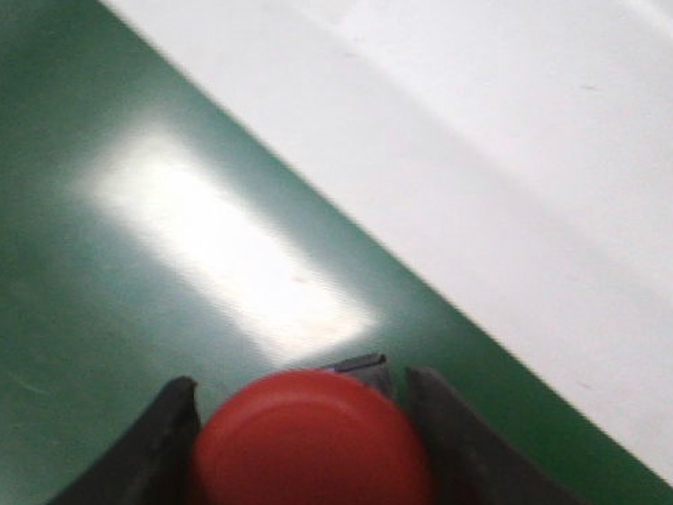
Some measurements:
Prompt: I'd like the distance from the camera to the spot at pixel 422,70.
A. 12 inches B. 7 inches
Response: A

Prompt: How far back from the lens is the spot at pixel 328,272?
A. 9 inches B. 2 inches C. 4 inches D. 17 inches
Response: A

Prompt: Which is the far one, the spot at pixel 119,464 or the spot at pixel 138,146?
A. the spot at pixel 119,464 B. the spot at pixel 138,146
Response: B

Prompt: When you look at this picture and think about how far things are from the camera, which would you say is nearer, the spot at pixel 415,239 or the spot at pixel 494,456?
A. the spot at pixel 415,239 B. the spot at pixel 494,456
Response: B

